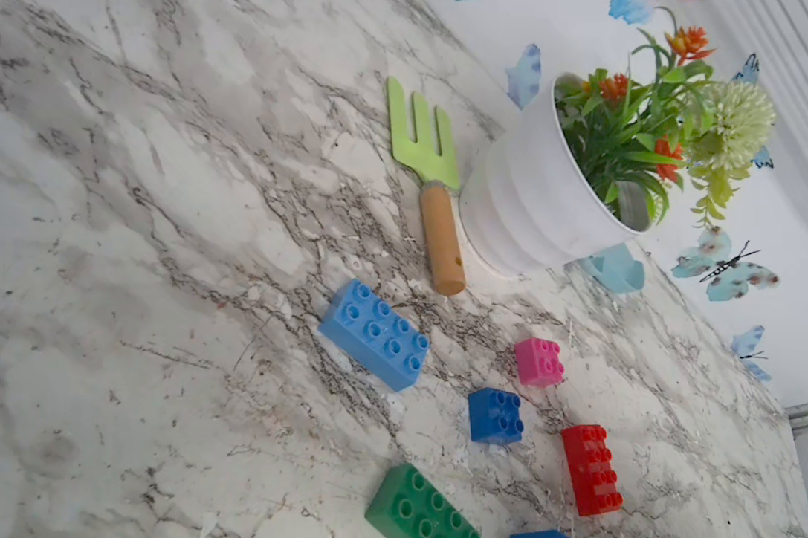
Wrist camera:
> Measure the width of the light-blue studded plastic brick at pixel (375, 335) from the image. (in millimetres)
About 35 millimetres.
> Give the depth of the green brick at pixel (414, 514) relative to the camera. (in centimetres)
About 26.7 centimetres.
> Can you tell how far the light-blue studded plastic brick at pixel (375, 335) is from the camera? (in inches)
About 11.4 inches.
